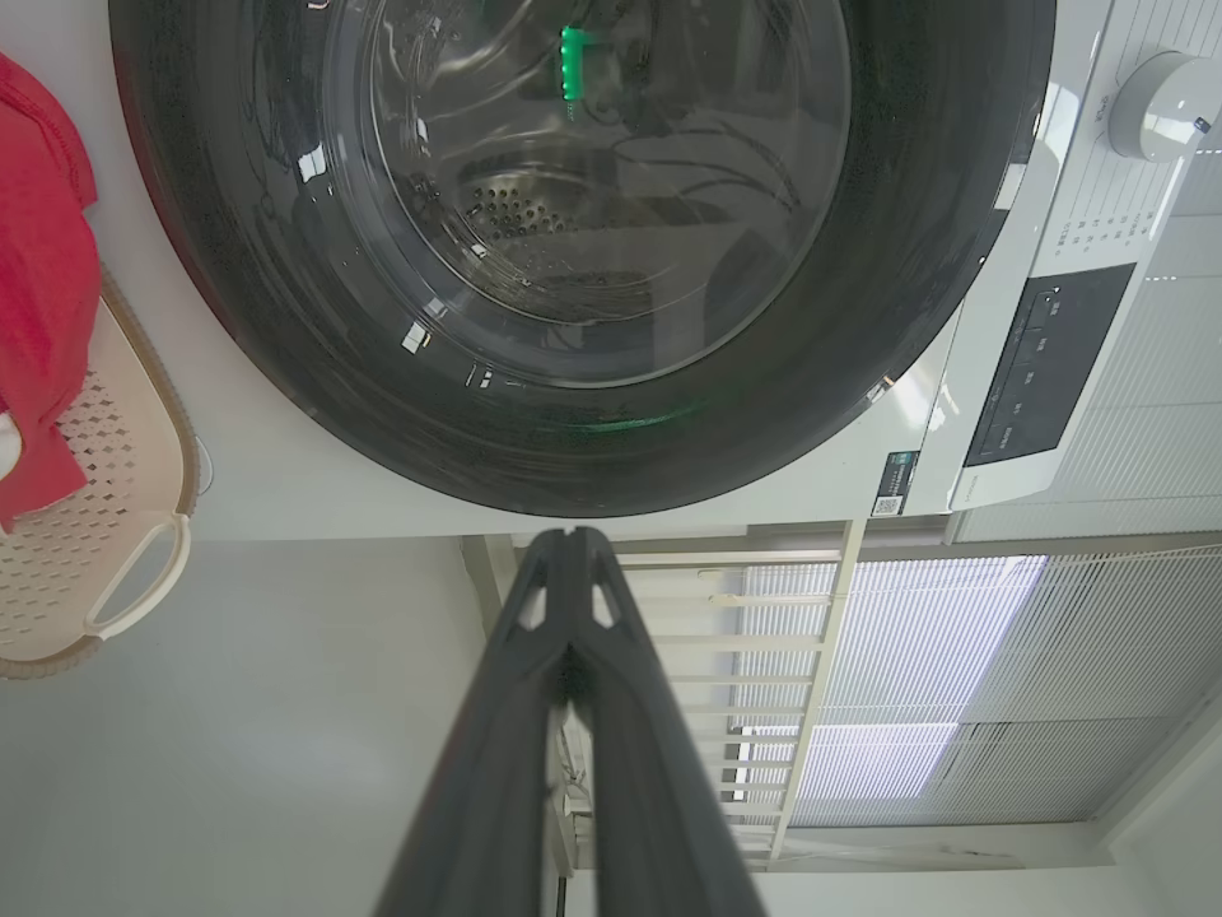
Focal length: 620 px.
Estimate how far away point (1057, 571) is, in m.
1.76
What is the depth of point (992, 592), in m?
1.82
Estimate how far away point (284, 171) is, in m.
0.36
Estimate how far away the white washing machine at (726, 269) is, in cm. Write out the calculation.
True span ≈ 63.4 cm
Edges: (187, 269), (1141, 269)
Span in pixels = 1141 − 187 = 954 px
Depth = focal length × true span / span in pixels = 620 × 63.4 / 954 = 41.2 cm
